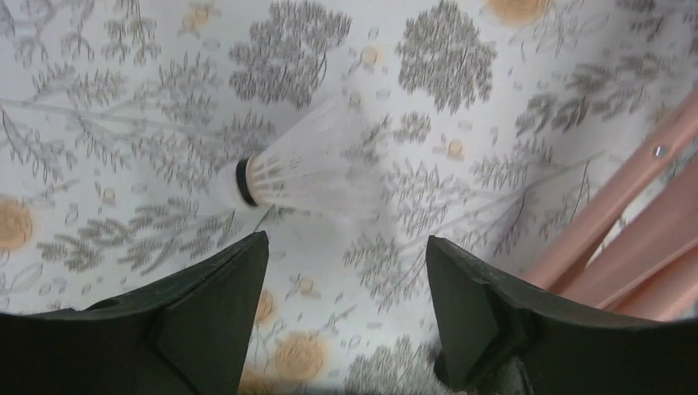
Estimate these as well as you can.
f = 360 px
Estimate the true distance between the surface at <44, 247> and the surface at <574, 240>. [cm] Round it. It's about 28 cm.
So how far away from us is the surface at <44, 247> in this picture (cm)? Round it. The depth is 19 cm.
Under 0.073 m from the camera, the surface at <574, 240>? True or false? false
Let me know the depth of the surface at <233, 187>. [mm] I'd estimate 199 mm.
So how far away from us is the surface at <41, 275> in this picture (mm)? Approximately 193 mm.
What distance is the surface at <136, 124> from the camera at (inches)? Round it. 8 in or so.
